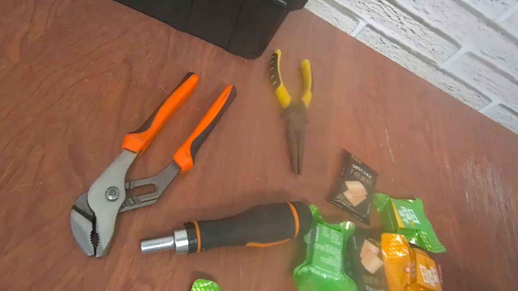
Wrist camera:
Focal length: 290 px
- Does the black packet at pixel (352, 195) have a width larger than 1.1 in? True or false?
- True.
